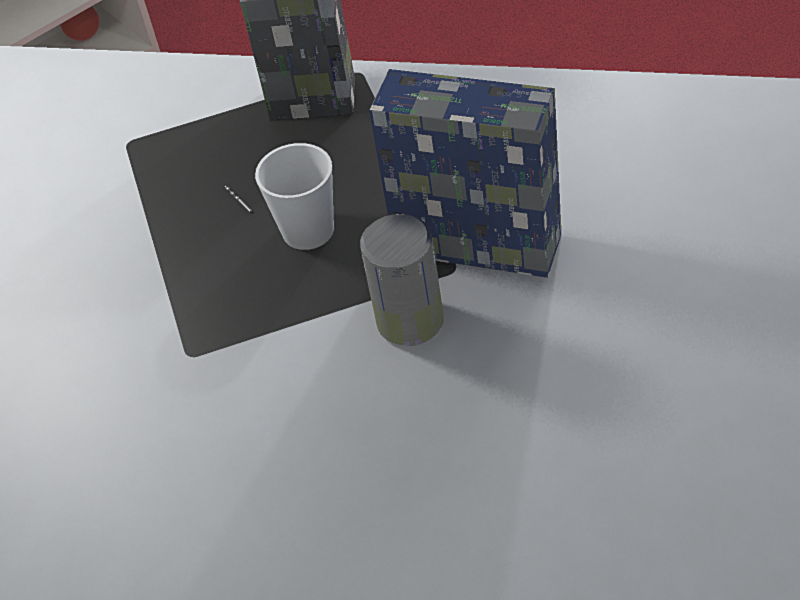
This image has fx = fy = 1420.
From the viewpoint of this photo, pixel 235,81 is 1.65 m away.
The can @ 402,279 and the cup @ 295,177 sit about 0.23 m from each other.
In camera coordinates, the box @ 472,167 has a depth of 1.31 m.
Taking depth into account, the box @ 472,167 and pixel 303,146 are 0.21 m apart.
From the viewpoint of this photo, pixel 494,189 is 1.33 m away.
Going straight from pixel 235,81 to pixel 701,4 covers 1.63 m.
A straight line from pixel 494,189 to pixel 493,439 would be 0.23 m long.
